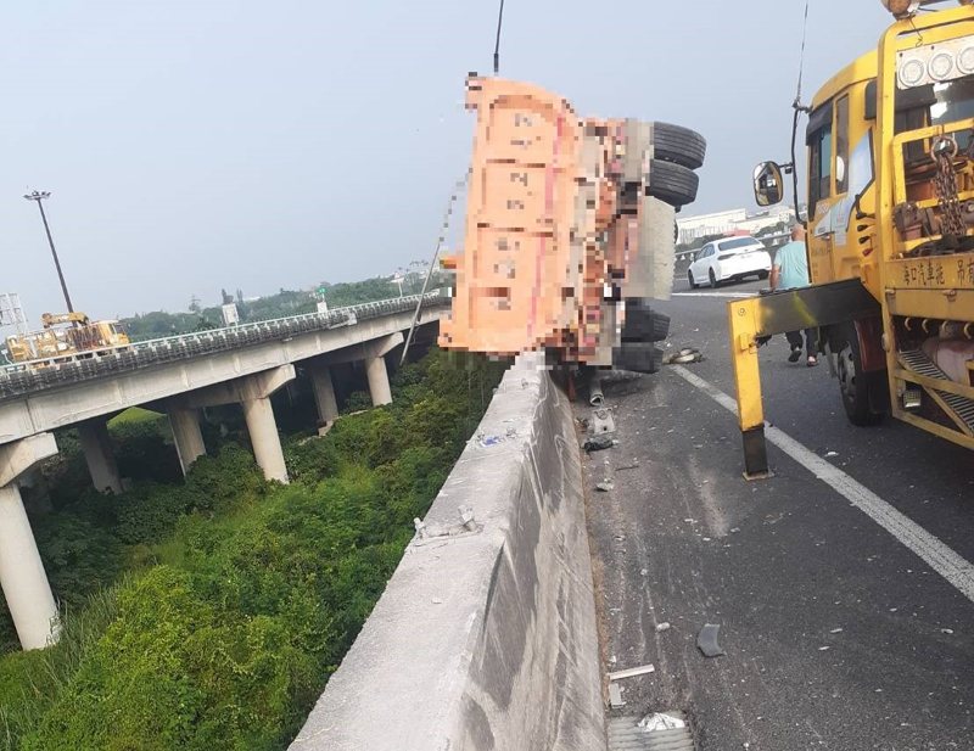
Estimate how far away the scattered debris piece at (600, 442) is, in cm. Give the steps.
Edges: (582, 445), (614, 440)
Actual span ≈ 31.0 cm
Span in the image = √((614 - 582)² + (445 - 440)²) = 32 px
Focal length ≈ 800 px
Depth = focal length × actual span / span in the image = 800 × 31.0 / 32 = 775.0 cm
